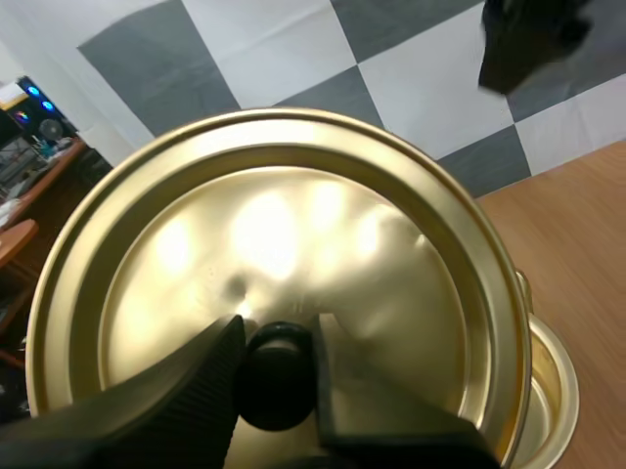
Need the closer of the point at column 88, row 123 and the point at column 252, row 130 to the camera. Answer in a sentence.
Depth-wise, of the point at column 88, row 123 and the point at column 252, row 130, the nearer is the point at column 252, row 130.

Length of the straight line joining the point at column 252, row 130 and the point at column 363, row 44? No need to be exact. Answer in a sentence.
distance from the point at column 252, row 130 to the point at column 363, row 44 is roughly 37 centimetres

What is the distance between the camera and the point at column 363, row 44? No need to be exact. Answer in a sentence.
Looking through the camera, the point at column 363, row 44 is about 46 centimetres away.

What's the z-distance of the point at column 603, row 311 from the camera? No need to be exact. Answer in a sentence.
In this image, the depth of the point at column 603, row 311 is roughly 36 centimetres.

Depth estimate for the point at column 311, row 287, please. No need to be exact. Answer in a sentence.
The point at column 311, row 287 is at a depth of 14 centimetres.

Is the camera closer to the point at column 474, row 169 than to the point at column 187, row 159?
No.

